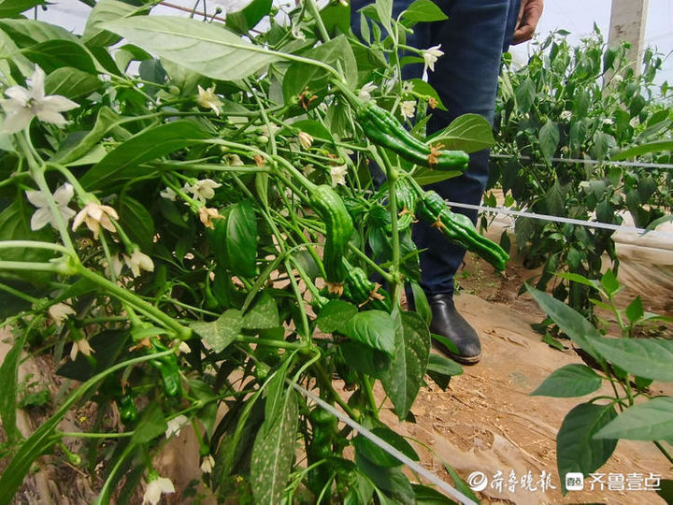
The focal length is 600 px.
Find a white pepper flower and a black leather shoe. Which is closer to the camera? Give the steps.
White pepper flower: at (45, 209), depth ≈ 34.4 cm
Black leather shoe: at (453, 331), depth ≈ 112.4 cm
Depths: 34.4 < 112.4
Answer: white pepper flower
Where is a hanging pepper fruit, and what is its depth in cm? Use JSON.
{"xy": [406, 140], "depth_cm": 37.7}
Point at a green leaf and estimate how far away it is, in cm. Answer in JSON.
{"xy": [196, 46], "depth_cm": 34.5}
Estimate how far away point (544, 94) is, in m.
1.59
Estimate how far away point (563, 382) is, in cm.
40.5
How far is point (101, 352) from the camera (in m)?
0.44
